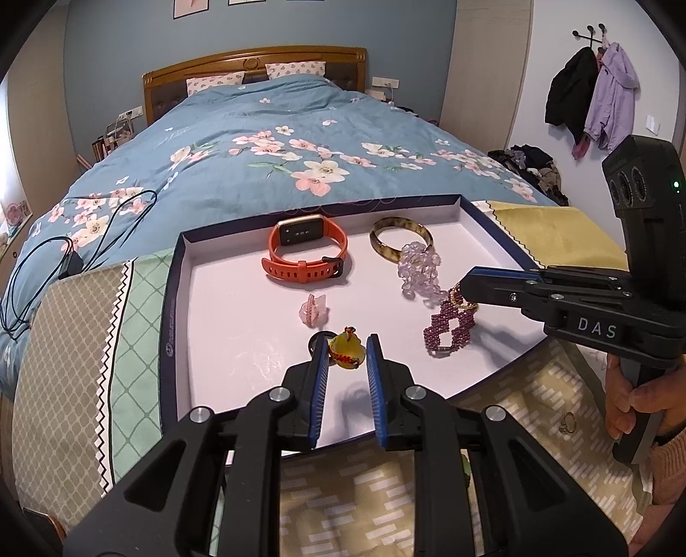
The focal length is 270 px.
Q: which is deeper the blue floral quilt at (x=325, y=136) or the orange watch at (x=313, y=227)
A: The blue floral quilt
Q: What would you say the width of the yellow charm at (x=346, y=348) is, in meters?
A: ~0.016 meters
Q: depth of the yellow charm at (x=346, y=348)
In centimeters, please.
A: ~12.4 centimeters
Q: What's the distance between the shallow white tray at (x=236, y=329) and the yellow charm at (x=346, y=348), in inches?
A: ~3.5 inches
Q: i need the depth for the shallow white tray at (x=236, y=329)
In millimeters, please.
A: ~170 millimeters
